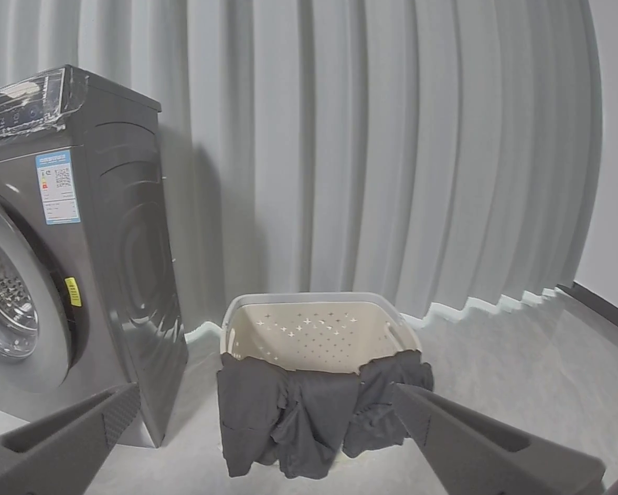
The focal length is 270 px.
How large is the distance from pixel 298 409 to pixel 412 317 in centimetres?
91.3

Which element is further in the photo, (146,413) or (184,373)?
(184,373)

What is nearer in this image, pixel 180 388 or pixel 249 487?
pixel 249 487

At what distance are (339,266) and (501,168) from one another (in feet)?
2.84

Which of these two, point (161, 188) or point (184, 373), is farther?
point (184, 373)

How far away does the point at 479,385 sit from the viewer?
2.683 feet

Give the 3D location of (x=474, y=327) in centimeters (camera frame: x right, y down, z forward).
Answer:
(76.1, 35.5, 114.6)

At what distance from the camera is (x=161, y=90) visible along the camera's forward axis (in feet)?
2.27

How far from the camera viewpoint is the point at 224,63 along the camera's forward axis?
2.337ft

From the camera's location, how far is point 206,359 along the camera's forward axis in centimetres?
88.1

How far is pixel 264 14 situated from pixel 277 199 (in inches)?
25.13

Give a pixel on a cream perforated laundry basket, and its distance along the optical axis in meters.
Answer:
(318, 329), 0.702 meters

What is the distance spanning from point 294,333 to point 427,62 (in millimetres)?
1044

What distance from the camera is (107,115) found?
36.4 cm

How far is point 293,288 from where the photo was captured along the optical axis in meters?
1.01

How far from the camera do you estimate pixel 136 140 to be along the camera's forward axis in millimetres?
489

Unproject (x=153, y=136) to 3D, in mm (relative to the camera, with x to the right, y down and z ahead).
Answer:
(-386, -287, 595)

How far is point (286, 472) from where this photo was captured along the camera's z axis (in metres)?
0.48

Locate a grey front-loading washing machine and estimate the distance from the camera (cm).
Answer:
[41,246], 31.0 cm
